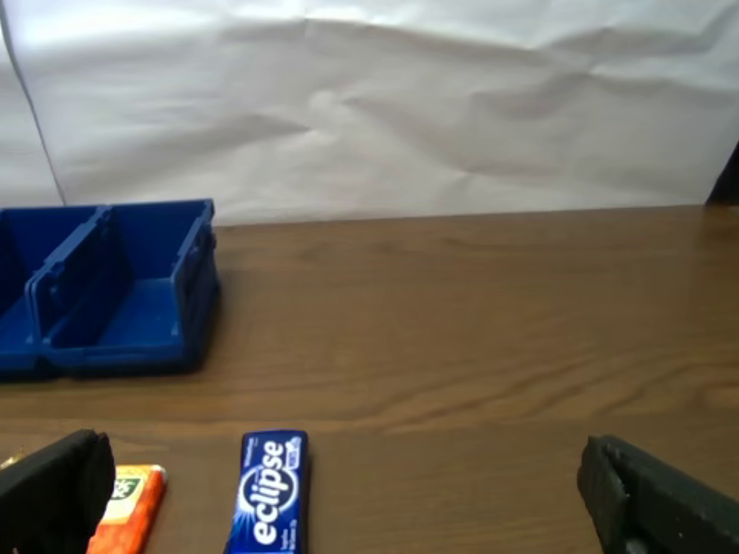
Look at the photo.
* **the white backdrop at 385,108 vs the spot at 427,422 farther:** the white backdrop at 385,108
* **the spot at 193,231 camera depth:** 40.0 centimeters
* **closest between the spot at 416,505 and the spot at 604,125:** the spot at 416,505
* **the spot at 604,125 distance from the white backdrop at 385,108:** 26.2 centimeters
* **nearer the camera, the spot at 565,183 or the spot at 590,370:** the spot at 590,370
* **the spot at 474,379 camera depth:** 37.5 centimeters
* **Distance (the spot at 474,379, the spot at 416,505):** 11.9 centimeters
* **distance between the spot at 565,183 and the spot at 193,231:** 46.4 centimeters
